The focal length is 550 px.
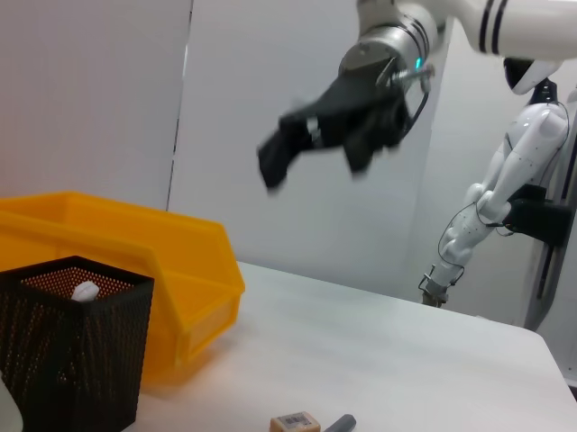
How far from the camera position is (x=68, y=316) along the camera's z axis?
32.3 centimetres

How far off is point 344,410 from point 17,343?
26.5 centimetres

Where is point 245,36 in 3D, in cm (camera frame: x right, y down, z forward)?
(-5.7, -28.1, 85.0)

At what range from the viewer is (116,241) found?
0.428 metres

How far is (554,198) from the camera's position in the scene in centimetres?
191.2

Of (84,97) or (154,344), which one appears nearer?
(154,344)

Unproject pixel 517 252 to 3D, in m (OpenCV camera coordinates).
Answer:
(0.919, 0.135, 2.163)

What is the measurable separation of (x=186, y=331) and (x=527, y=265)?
1999mm

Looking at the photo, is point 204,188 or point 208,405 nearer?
point 208,405

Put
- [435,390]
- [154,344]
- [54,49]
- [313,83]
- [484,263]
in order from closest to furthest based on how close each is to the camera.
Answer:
[154,344] → [435,390] → [54,49] → [313,83] → [484,263]

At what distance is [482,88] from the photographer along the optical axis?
2.310 m

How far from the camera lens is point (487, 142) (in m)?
2.343

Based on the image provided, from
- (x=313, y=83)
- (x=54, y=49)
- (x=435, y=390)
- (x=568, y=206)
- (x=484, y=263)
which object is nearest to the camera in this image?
(x=435, y=390)

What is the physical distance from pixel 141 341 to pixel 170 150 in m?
0.553

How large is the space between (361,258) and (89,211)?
0.444m

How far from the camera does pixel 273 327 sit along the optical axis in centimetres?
62.9

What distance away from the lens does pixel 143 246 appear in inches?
16.60

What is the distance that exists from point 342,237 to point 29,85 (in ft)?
1.621

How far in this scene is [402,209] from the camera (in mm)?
849

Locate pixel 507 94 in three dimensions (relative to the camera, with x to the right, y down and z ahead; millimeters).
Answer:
(929, -515, 2292)

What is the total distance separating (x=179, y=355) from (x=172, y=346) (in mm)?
10

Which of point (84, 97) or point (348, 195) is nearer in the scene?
point (84, 97)

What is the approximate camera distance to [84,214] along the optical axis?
584 mm
